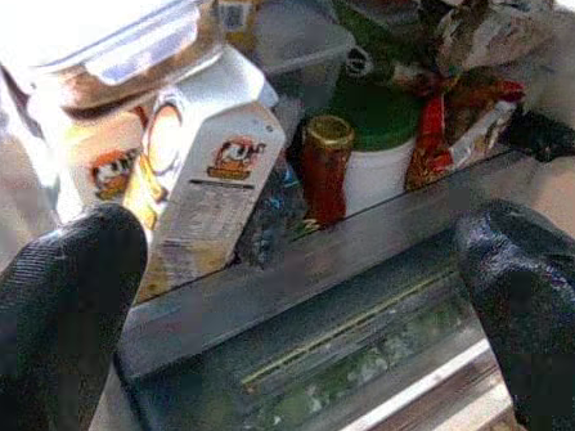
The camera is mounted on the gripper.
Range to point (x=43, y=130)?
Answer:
31.0 cm
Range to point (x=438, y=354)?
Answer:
50.3 cm
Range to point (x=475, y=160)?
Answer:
49.6 cm
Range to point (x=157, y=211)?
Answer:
34.4 cm
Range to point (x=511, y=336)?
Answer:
8.3 cm
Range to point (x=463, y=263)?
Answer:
10.0 cm
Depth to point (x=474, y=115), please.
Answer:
47.7 cm
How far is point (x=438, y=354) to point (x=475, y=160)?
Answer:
18.8 cm
